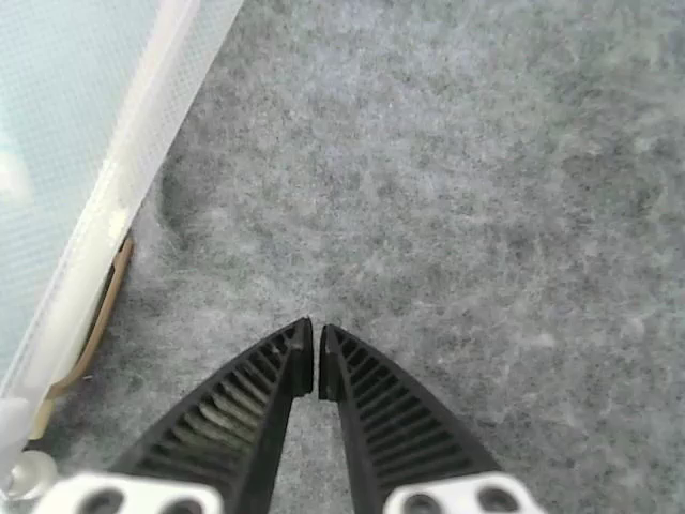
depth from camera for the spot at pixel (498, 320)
12.7cm
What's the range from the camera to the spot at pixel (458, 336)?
12.7cm
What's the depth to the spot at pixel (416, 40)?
14.3cm
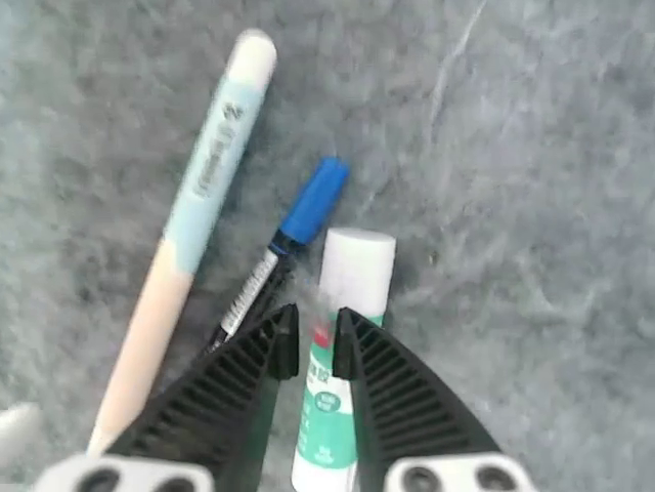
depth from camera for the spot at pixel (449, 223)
14.1cm
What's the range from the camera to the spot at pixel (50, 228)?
15.2cm
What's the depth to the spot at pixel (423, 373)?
10.3cm
